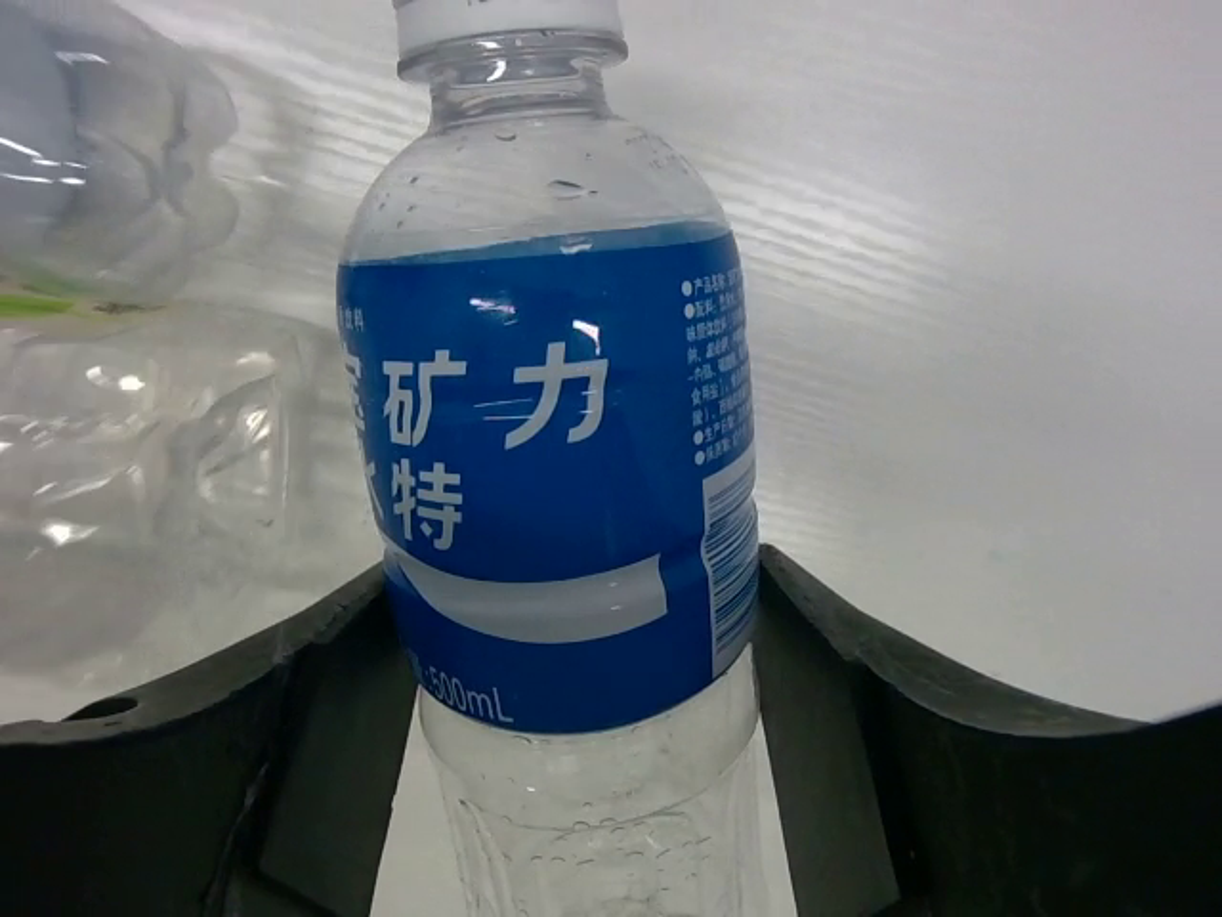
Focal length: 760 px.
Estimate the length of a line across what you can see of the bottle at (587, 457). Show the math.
Actual size ~ 5.6 cm
Endpoints: (368, 469), (753, 448)
Apparent size = sqrt((753 - 368)**2 + (469 - 448)**2) = 386 px
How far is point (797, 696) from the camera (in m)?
0.106
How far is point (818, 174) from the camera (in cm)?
20.1
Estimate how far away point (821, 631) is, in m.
0.097
